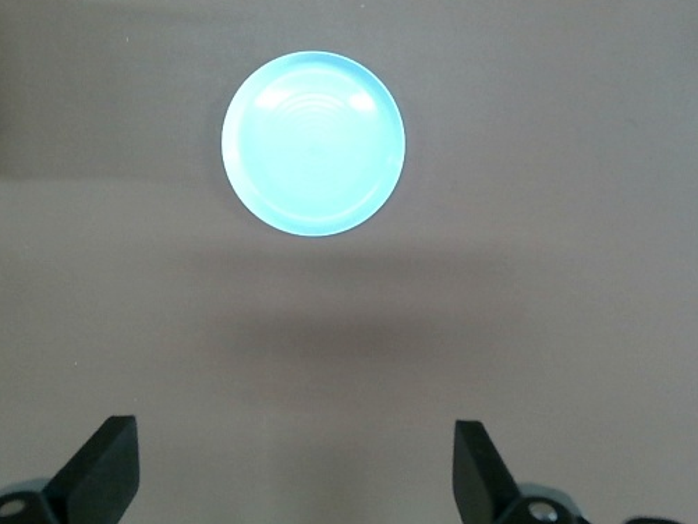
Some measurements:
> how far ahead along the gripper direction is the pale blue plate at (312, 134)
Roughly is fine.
The pale blue plate is 41 centimetres ahead.
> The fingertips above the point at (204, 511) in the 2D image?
Yes.
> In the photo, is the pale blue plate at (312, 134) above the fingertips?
Yes.
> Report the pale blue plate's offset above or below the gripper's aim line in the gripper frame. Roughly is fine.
The pale blue plate is 12 centimetres up.
